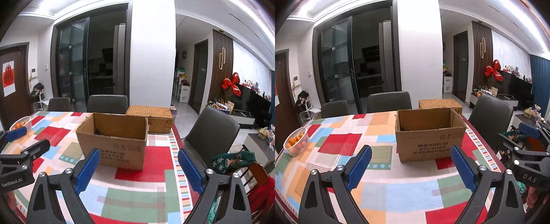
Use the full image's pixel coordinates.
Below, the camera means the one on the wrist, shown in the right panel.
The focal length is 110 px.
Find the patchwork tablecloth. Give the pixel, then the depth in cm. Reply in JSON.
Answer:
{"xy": [343, 143], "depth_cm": 47.6}

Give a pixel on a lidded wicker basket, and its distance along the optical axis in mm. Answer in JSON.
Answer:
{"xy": [439, 104], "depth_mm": 630}

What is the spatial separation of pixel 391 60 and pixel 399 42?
30.9 centimetres

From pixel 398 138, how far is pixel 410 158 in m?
0.11

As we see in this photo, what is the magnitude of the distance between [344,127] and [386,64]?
4.128 ft

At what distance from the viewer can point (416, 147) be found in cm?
33.9

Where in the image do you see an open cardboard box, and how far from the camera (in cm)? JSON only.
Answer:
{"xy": [430, 137], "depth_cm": 32.1}

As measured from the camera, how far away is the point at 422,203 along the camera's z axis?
23.7 cm

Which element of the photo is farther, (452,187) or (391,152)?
(391,152)

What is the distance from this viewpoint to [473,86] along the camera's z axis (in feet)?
7.37

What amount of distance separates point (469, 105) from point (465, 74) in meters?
0.95

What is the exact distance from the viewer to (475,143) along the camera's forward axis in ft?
1.44

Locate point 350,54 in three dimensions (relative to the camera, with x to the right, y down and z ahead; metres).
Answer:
(-0.932, -0.968, 1.215)

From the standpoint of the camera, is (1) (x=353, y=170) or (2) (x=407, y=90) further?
(2) (x=407, y=90)

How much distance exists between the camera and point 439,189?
272mm

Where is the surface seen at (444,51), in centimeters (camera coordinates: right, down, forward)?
(133.6, -269.5, 355.4)

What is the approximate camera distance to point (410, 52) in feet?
4.04

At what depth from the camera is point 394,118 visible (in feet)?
2.25

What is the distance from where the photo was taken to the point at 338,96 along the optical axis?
1550 mm
